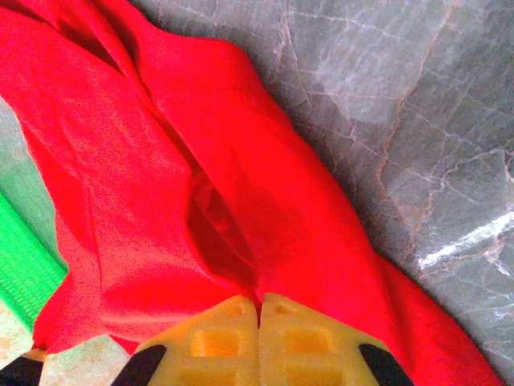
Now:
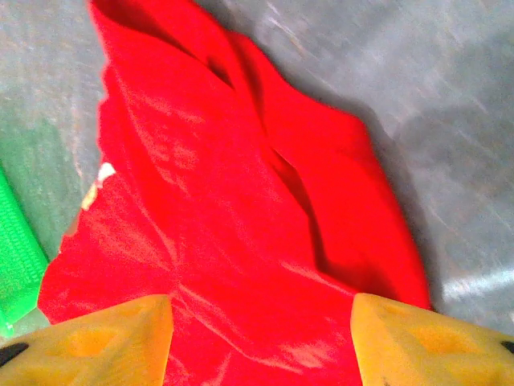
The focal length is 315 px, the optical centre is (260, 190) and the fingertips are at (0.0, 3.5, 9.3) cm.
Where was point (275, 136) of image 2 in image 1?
[155, 90]
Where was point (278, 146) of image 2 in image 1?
[159, 101]
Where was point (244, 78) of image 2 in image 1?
[111, 35]
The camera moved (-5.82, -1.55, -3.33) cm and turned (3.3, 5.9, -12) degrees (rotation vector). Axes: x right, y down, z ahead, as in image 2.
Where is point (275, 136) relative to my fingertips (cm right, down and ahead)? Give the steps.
In image 1: (155, 90)
Lens distortion: small
With the camera's turn undone = (155, 90) rotated by (-3.3, -5.9, 12) degrees = (142, 83)
Shift in x = 142 - 275 = -133 px
Pixels from centre = 142 - 260 = -118 px
Depth = (focal length * move right - pixels from centre * move ahead) / shift = (315 * (-5.82) - (-118) * (-3.33)) / (-133) = (-1833.3 - 392.94) / (-133) = -2226.24 / (-133) = 16.7 cm
Right of the camera = (x - centre x) * depth / focal length = (275 - 260) * 16.7 / 315 = 0.8 cm
Down from the camera = (y - centre y) * depth / focal length = (136 - 190) * 16.7 / 315 = -2.9 cm
Offset = (right, down, depth) - fingertips = (0.8, -2.9, 16.7) - (0.0, 3.5, 9.3) = (0.8, -6.4, 7.4) cm
Would closing now pinch that exact spot? no
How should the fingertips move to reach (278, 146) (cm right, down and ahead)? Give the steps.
In image 1: (159, 101)
Lens distortion: small
With the camera's turn undone = (159, 101) rotated by (-3.3, -5.9, 12) degrees = (144, 95)
Shift in x = 144 - 278 = -134 px
Pixels from centre = 144 - 260 = -116 px
Depth = (focal length * move right - pixels from centre * move ahead) / shift = (315 * (-5.82) - (-116) * (-3.33)) / (-134) = (-1833.3 - 386.28) / (-134) = -2219.58 / (-134) = 16.6 cm
Right of the camera = (x - centre x) * depth / focal length = (278 - 260) * 16.6 / 315 = 0.9 cm
Down from the camera = (y - centre y) * depth / focal length = (146 - 190) * 16.6 / 315 = -2.3 cm
Offset = (right, down, depth) - fingertips = (0.9, -2.3, 16.6) - (0.0, 3.5, 9.3) = (0.9, -5.8, 7.3) cm
Would closing now pinch that exact spot? no
